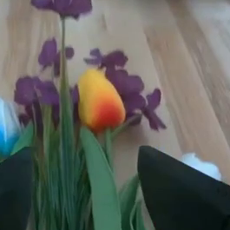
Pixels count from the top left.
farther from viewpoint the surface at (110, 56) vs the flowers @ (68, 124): the surface at (110, 56)
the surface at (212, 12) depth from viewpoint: 38.9 centimetres
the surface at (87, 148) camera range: 18.3 centimetres
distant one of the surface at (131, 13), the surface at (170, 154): the surface at (131, 13)
